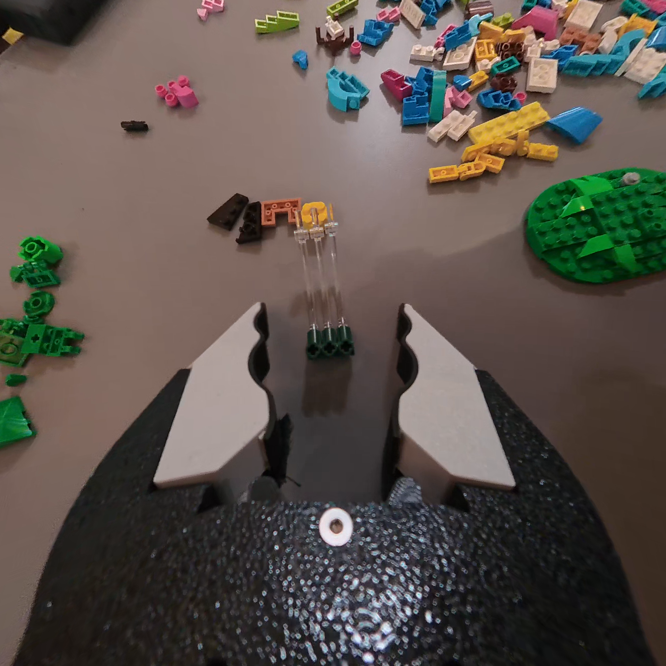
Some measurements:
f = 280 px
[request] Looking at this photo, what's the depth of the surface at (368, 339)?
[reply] 15.1 centimeters
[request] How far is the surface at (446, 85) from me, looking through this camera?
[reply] 18.6 centimeters
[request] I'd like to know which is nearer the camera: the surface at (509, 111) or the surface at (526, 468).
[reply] the surface at (526, 468)
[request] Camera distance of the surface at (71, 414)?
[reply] 14.9 centimeters
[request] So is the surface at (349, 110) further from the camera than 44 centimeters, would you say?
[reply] no
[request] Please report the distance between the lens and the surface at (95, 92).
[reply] 20.6 centimeters
